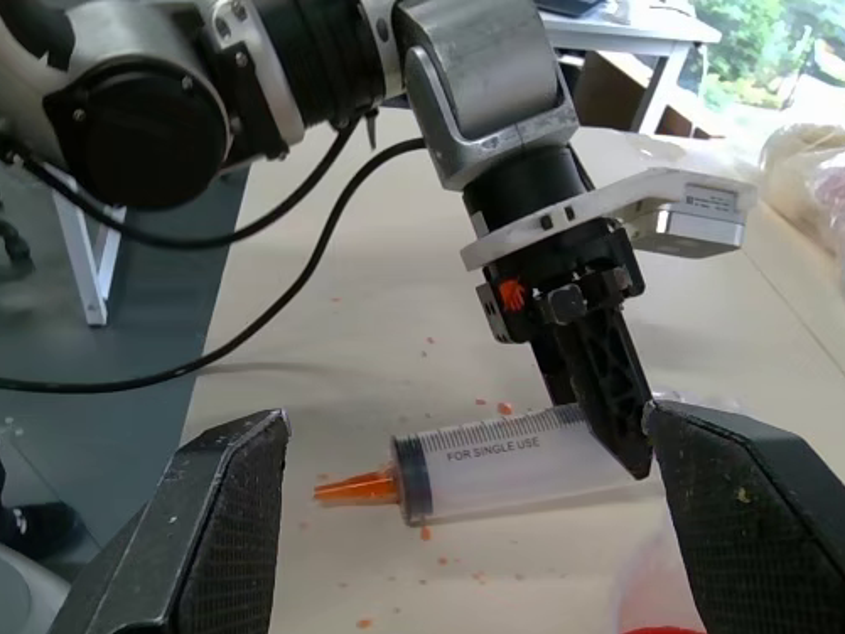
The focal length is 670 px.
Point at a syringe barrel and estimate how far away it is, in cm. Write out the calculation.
Position in the image: (542, 456)
Opposite edges: (398, 483), (599, 445)
Size in the image = sqrt((599 - 398)**2 + (483 - 445)**2) = 205 px
Actual size ~ 8.3 cm
Depth = focal length * actual size / size in the image = 670 * 8.3 / 205 = 27.1 cm
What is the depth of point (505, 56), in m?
0.23
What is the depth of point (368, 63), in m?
0.25
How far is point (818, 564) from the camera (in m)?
0.06
